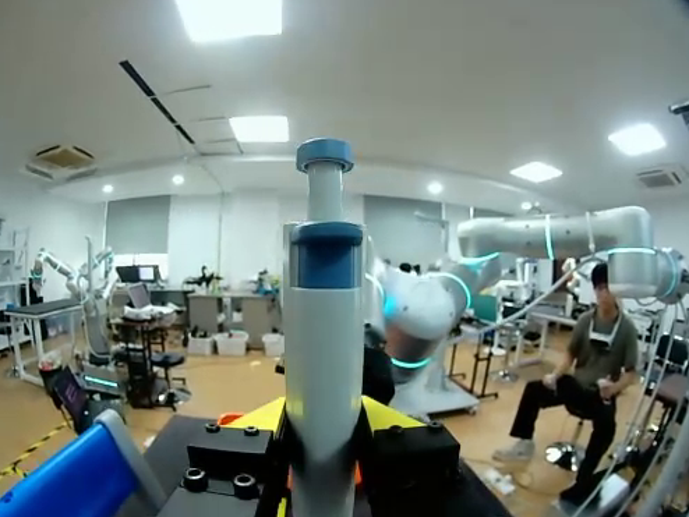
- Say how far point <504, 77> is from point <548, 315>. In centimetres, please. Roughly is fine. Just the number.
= 251
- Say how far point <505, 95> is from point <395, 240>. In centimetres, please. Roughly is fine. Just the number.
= 392
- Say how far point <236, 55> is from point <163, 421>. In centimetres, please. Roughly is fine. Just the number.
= 271
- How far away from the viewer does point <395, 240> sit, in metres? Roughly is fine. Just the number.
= 5.73
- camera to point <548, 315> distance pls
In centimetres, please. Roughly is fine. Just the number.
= 276
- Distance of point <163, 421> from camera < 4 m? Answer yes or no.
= yes
